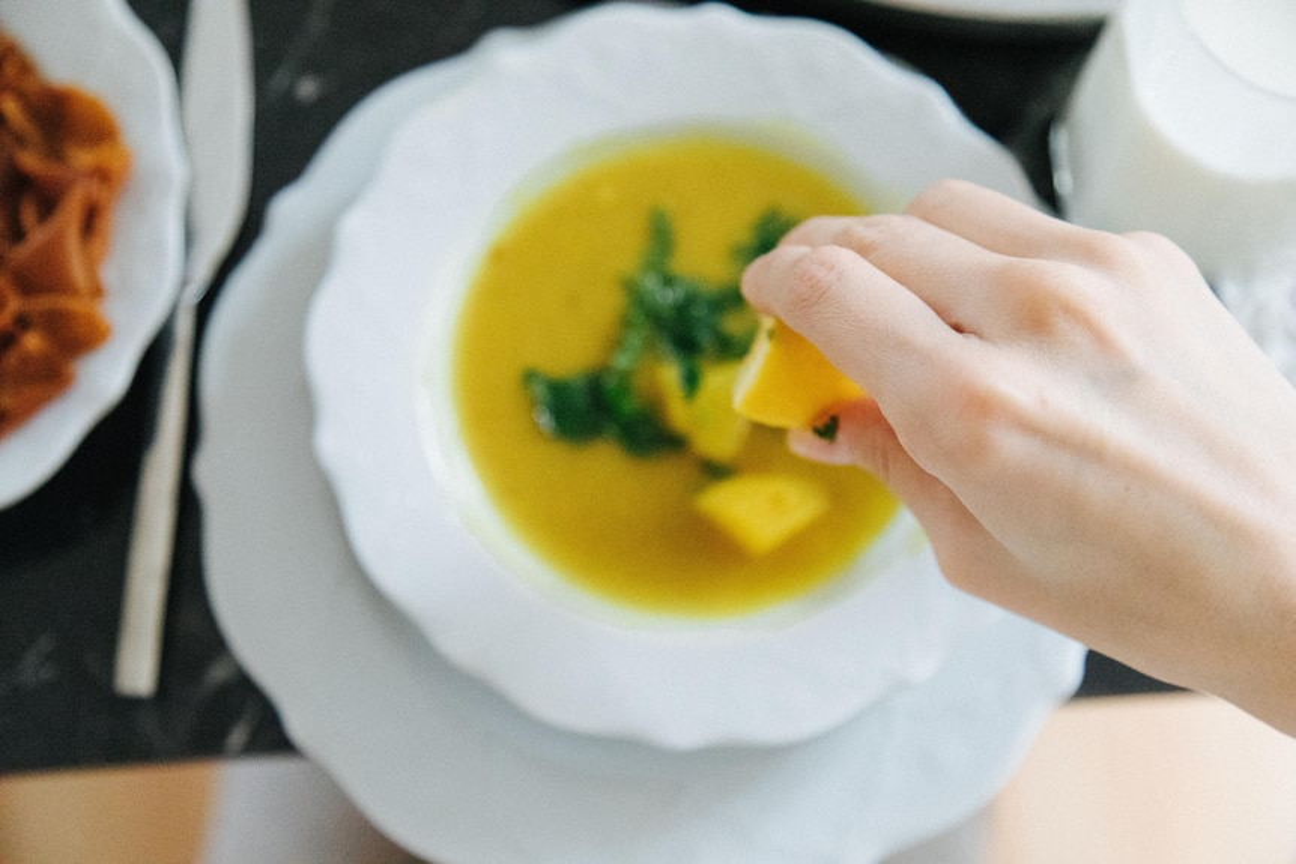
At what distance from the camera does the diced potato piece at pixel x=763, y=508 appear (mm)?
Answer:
I'd say 408 millimetres.
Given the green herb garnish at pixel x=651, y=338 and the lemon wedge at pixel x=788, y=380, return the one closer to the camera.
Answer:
the lemon wedge
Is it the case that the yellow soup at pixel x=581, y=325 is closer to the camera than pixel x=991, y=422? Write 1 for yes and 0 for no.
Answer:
0
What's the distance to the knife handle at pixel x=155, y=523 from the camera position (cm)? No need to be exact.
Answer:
Roughly 40 centimetres.
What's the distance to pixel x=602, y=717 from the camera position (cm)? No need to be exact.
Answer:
36 centimetres, roughly.
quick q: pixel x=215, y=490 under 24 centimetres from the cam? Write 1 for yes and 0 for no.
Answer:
0
